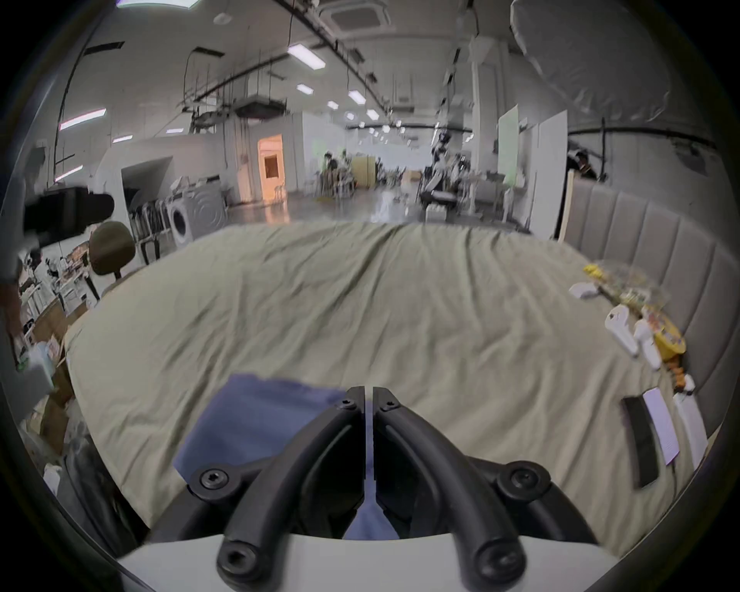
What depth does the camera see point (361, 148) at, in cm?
625.5 cm

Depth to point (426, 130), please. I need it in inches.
215.8 in

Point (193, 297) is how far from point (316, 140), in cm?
779.6 cm

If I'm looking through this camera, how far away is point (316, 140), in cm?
602.4 cm

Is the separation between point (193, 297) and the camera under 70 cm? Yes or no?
Yes

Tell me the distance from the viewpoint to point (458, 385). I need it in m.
0.245 m

